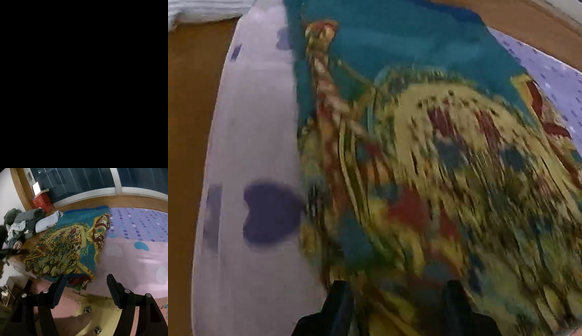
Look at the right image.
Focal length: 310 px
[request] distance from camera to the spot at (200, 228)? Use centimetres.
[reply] 16.2 cm
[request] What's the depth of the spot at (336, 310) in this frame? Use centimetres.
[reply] 9.6 cm
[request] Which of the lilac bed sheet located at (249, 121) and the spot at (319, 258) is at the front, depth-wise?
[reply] The spot at (319, 258)
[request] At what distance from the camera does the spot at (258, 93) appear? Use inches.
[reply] 9.0 in
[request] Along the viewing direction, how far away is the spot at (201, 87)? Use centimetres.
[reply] 22.0 cm
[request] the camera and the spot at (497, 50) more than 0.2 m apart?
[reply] Yes
